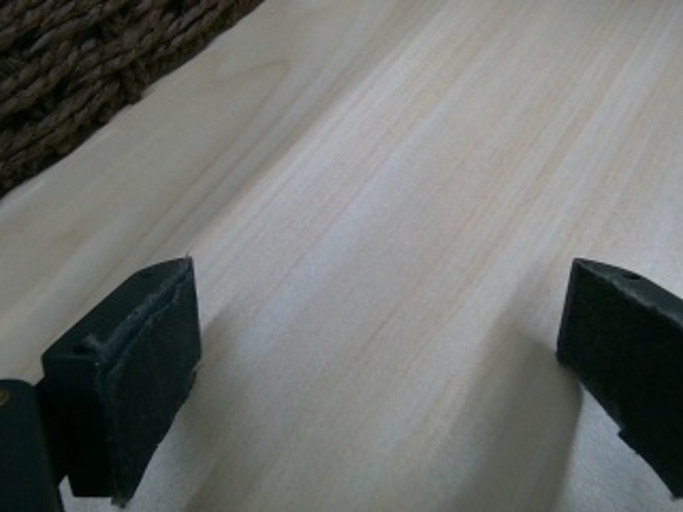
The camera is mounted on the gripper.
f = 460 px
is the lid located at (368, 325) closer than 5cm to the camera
lid not found
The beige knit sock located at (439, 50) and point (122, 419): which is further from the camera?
no beige knit sock visible
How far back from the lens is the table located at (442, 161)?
around 13.0cm
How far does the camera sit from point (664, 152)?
around 13.2cm
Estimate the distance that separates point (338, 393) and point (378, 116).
around 8.1cm
